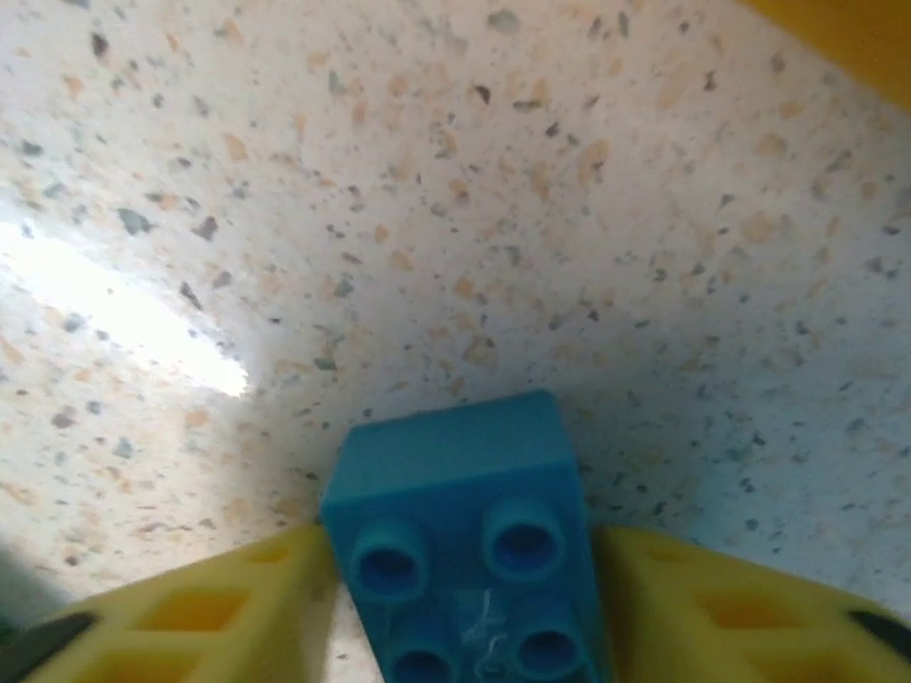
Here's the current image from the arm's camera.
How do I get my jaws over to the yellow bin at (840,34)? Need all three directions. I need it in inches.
1.7 to the right, 3.0 up, 0.2 forward
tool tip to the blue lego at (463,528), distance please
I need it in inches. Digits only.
1.1
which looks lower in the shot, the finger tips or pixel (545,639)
pixel (545,639)
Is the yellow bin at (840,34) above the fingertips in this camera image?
yes
